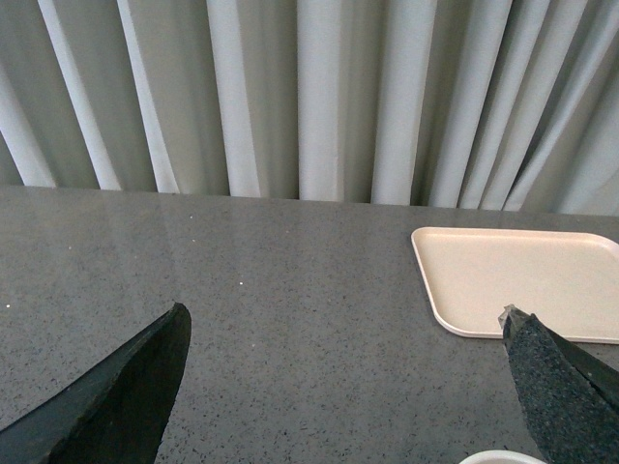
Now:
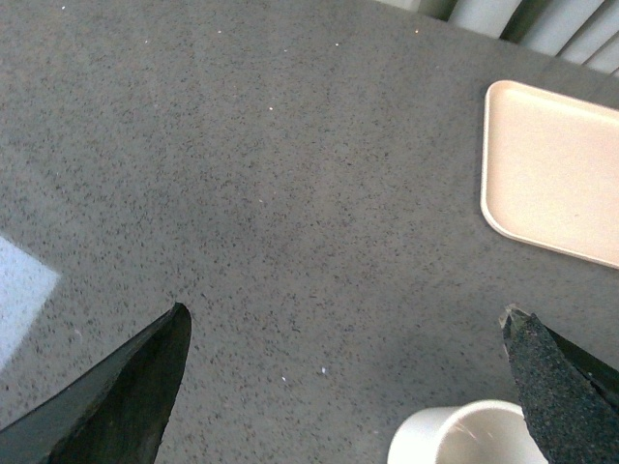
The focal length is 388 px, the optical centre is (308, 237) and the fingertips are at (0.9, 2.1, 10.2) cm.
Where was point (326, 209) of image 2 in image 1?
[301, 349]
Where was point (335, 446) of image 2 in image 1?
out of view
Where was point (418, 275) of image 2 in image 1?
[399, 388]
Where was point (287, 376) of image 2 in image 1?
out of view
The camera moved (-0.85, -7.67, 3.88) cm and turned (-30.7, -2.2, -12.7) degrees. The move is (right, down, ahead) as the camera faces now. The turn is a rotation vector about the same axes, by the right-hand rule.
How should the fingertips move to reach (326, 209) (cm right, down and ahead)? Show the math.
In image 1: (301, 349)
Lens distortion: small
Without the rotation = (301, 349) rotated by (30.7, 2.2, 12.7) degrees = (315, 135)
Parallax in y = 135 - 209 = -74 px
Pixels from centre = 135 - 237 = -102 px
Depth = (focal length * move down - pixels from centre * move ahead) / parallax = (388 * (-7.67) - (-102) * 3.88) / (-74) = (-2975.96 - (-395.76)) / (-74) = -2580.2 / (-74) = 34.9 cm
Right of the camera = (x - centre x) * depth / focal length = (326 - 308) * 34.9 / 388 = 1.6 cm
Down from the camera = (y - centre y) * depth / focal length = (209 - 237) * 34.9 / 388 = -2.5 cm
From the fingertips = (right, down, depth) - fingertips = (1.6, -2.5, 34.9) - (0.9, 2.1, 10.2) = (0.7, -4.6, 24.7) cm
Between the fingers? no
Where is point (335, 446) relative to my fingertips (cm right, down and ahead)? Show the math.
In image 1: out of view, so can't triangulate
Depth: about 27.6 cm
Right of the camera = (x - centre x) * depth / focal length = (335 - 308) * 27.6 / 388 = 1.9 cm
Down from the camera = (y - centre y) * depth / focal length = (446 - 237) * 27.6 / 388 = 14.9 cm
From the fingertips = (right, down, depth) - fingertips = (1.9, 14.9, 27.6) - (0.9, 2.1, 10.2) = (1.0, 12.8, 17.4) cm
Between the fingers? no
